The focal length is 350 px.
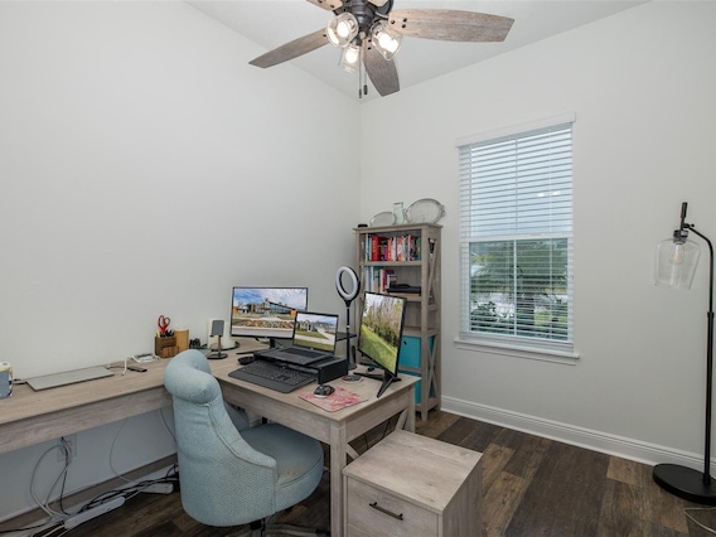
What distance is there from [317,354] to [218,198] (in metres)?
1.47

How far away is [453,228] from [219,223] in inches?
78.3

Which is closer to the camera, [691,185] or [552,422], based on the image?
[691,185]

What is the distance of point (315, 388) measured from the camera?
1.73m

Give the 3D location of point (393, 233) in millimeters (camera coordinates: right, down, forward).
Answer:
(361, -343, 3496)

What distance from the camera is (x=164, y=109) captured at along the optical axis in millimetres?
2394

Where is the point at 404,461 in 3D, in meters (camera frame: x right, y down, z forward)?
(0.19, 0.80, 1.46)

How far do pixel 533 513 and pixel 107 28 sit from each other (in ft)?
12.1

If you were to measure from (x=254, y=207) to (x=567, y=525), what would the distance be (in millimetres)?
2889

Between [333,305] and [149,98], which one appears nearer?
[149,98]

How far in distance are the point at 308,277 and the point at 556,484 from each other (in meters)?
2.43

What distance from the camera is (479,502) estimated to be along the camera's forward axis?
1468 millimetres

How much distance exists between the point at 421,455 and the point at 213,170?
2328 mm

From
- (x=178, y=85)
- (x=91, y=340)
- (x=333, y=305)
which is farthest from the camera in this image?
(x=333, y=305)

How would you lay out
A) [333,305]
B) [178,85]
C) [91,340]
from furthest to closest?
1. [333,305]
2. [178,85]
3. [91,340]

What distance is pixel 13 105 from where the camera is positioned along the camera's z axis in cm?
185

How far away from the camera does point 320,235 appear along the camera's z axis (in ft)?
11.5

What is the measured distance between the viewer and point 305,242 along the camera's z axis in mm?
3347

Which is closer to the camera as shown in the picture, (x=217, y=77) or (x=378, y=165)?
(x=217, y=77)

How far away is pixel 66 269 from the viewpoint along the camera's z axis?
2.01 metres

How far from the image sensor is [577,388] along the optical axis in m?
2.60

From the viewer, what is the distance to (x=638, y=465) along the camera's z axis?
7.56ft

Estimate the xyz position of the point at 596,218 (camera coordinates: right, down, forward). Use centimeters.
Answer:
(176, -37, 253)
